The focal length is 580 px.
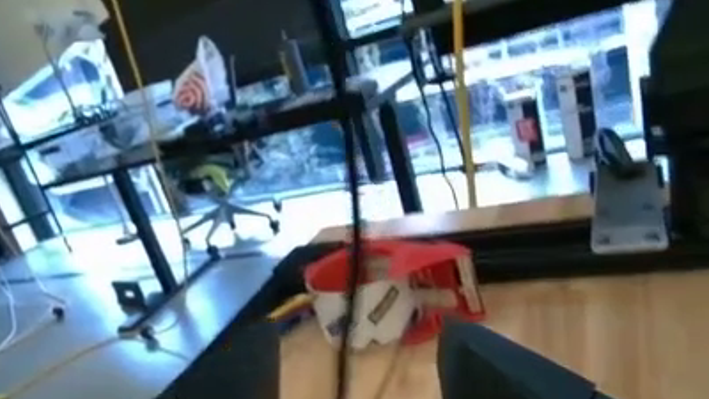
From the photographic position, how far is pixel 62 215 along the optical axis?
422.3cm

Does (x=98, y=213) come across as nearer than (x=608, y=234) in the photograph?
No

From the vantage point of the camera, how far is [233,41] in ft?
10.724

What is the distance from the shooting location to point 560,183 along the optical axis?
111.73 inches

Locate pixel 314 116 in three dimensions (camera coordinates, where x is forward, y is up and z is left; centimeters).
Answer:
(186.9, 26.4, 13.4)

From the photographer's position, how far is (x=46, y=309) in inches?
124.30

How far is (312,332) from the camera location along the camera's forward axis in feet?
1.601

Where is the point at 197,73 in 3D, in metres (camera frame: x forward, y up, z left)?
(3.194, 0.699, 0.881)

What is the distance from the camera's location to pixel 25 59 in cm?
373.4

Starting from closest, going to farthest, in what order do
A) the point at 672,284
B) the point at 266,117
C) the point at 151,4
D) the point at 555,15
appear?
the point at 672,284 < the point at 555,15 < the point at 266,117 < the point at 151,4

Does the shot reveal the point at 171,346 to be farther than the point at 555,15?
Yes

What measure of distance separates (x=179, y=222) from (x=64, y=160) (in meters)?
1.040

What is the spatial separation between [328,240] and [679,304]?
1.217ft

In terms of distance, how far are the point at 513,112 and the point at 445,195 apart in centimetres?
72.7

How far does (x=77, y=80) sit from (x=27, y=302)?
1.490m

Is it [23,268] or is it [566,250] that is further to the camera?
[23,268]

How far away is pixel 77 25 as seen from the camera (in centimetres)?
359.1

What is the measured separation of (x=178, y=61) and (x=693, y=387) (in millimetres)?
3392

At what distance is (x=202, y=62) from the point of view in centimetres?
323.5

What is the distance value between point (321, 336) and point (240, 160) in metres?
3.031

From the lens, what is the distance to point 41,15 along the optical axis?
3599 millimetres

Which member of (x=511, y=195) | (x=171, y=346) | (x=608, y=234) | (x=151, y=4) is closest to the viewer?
(x=608, y=234)

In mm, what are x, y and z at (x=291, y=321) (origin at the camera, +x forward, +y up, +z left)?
(506, -110, 57)
